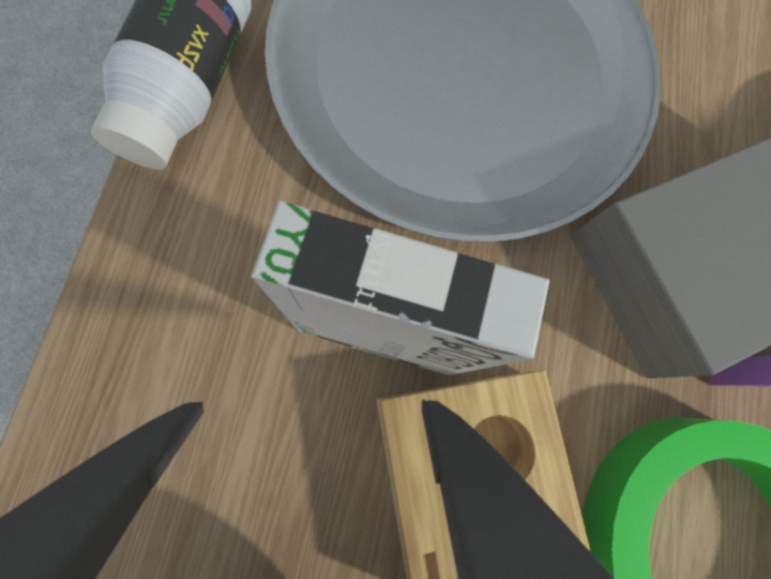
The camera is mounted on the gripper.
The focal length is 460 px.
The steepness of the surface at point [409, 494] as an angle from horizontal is 0 deg.
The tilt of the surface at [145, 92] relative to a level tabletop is 32 deg.
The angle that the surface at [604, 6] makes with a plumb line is 69 deg.
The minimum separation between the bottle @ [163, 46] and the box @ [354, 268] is 8.1 centimeters.
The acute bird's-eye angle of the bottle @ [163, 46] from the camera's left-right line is 74 deg.
